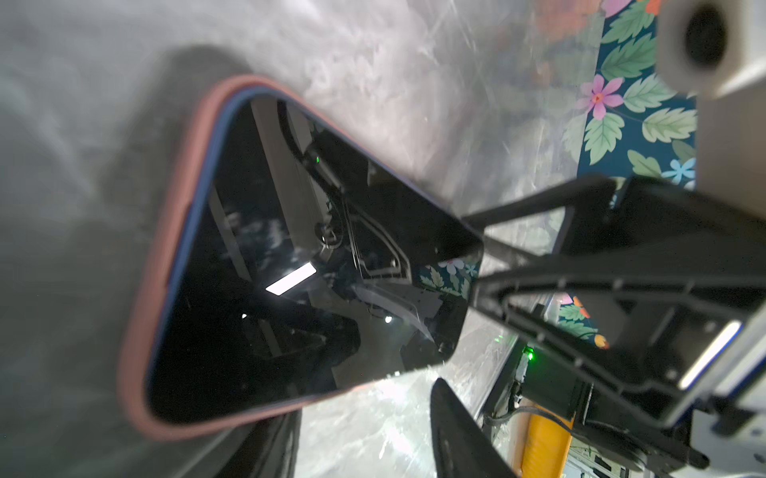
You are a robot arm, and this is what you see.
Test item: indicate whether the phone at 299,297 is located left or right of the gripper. Left.
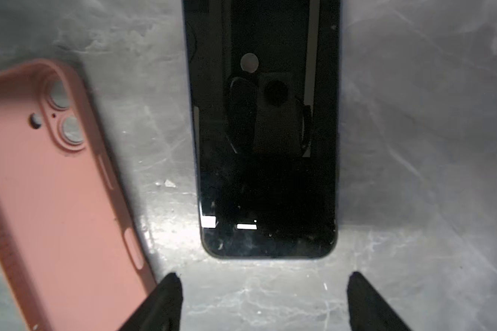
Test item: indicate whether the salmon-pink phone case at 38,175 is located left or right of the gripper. Left.
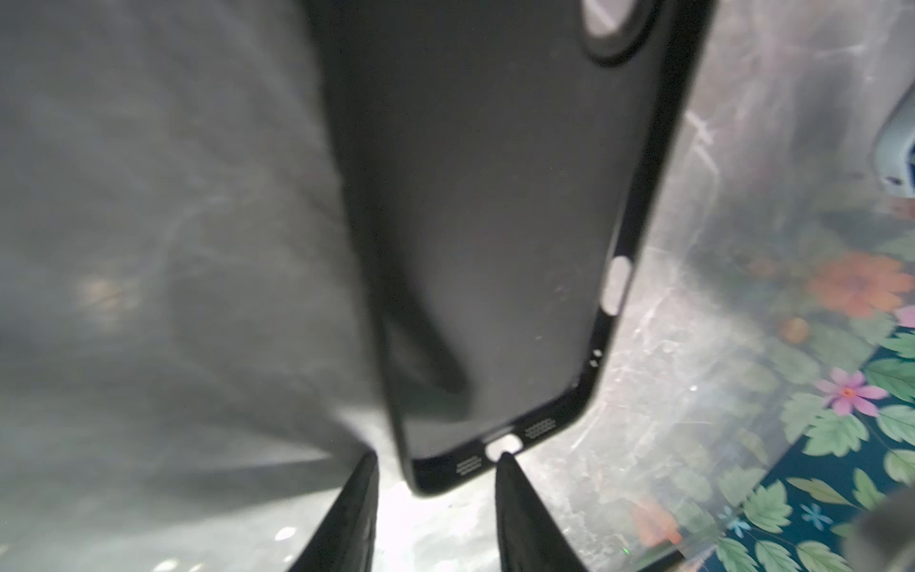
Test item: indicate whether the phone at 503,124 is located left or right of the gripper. Right.
